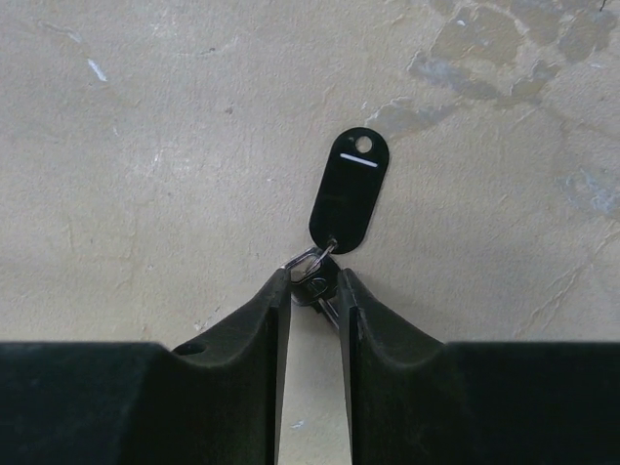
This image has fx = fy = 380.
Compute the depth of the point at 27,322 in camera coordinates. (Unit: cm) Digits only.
17.2
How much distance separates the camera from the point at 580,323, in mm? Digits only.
150
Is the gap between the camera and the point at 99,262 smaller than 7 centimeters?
No
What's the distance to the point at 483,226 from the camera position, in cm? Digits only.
14.6
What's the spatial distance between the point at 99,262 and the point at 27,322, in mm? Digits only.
47
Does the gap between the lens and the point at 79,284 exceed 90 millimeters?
Yes
